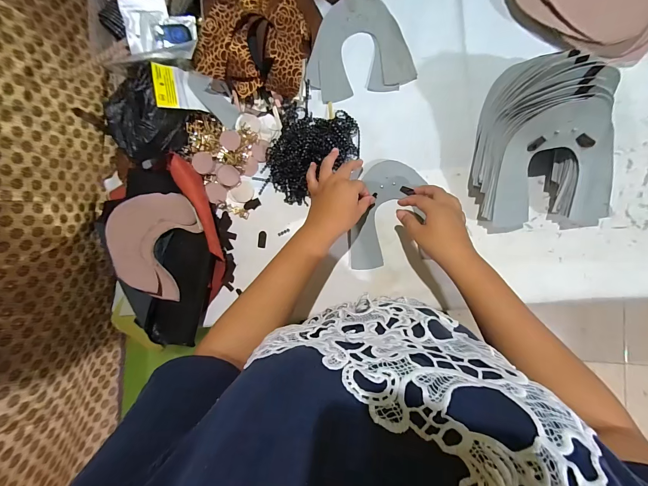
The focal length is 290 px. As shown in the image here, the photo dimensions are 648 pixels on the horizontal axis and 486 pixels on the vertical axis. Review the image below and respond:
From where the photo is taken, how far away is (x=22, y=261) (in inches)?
16.43

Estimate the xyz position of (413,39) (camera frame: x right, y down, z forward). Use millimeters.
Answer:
(144, -330, 475)

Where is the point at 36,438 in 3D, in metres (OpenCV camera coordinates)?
(-0.432, 0.294, 0.441)

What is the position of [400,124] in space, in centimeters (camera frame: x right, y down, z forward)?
(12.5, -19.4, 48.0)

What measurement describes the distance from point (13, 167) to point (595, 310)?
170.0cm

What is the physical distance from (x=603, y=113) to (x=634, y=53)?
17.7cm

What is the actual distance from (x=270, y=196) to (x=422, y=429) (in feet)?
1.319

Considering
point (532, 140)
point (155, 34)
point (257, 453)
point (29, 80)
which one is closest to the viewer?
point (257, 453)

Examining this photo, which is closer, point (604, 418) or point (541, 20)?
point (604, 418)

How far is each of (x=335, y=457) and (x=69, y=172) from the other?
1.945ft

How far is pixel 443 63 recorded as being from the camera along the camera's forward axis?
467 millimetres

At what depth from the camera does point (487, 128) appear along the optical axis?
0.408m

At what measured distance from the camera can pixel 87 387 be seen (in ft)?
1.789

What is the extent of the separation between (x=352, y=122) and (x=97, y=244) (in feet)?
1.662

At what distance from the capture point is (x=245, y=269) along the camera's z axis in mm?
492

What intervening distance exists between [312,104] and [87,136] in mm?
404

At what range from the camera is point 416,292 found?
0.446 metres

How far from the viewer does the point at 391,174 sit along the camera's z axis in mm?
467

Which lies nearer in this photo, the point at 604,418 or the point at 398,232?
the point at 604,418

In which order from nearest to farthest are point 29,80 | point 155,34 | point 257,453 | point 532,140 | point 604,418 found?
point 257,453
point 604,418
point 532,140
point 29,80
point 155,34

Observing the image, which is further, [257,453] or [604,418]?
[604,418]

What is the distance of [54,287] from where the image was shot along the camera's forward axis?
1.501 feet

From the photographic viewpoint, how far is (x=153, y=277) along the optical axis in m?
0.470
